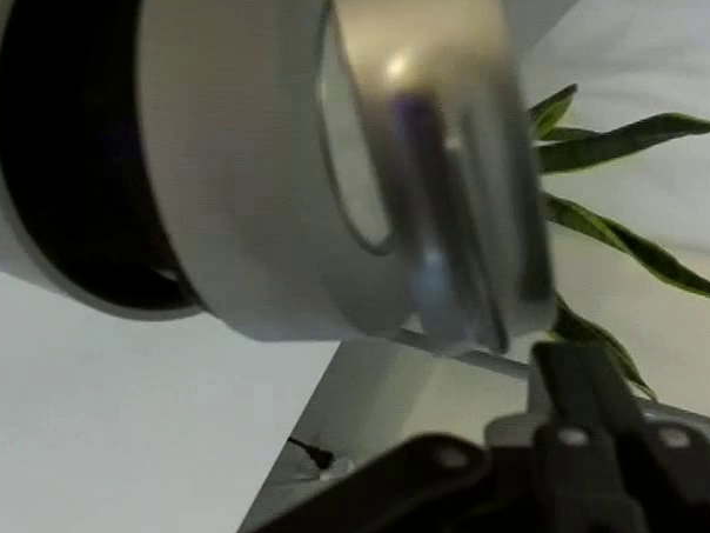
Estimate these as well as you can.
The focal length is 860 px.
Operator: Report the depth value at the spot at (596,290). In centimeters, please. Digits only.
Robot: 119.5
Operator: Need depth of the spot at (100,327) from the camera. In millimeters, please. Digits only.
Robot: 573
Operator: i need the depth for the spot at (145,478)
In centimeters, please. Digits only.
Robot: 63.2
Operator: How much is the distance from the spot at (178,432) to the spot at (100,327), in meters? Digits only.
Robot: 0.116
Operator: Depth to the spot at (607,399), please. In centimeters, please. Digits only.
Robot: 13.9
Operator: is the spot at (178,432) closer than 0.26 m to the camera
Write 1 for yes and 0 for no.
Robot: 0
